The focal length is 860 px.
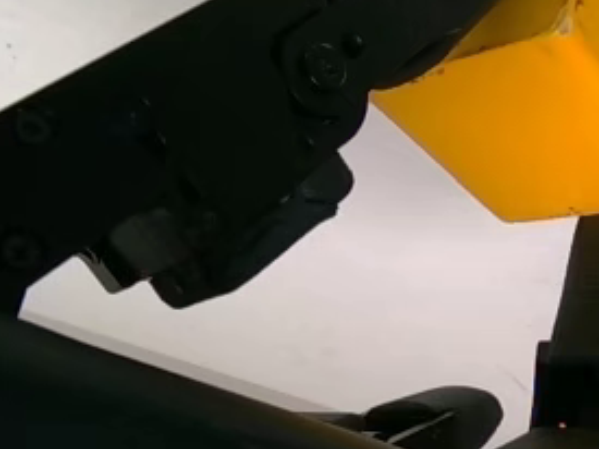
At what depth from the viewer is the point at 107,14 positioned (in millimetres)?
314

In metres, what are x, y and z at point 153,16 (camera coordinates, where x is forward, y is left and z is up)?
(0.308, 0.047, 0.069)

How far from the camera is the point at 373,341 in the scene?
55.6 centimetres

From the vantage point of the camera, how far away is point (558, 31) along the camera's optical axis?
11.4 cm

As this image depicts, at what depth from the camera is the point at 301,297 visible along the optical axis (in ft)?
1.679

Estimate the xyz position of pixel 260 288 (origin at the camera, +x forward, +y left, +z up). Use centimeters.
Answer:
(51.3, 2.1, -3.8)

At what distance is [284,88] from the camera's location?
94 mm

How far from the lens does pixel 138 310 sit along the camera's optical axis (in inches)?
23.79

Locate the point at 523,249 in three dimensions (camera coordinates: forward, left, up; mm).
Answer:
(395, -106, -12)

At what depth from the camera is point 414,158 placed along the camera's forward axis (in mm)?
346

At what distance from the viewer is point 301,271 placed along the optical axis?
0.476 m

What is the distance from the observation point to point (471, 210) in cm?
37.4
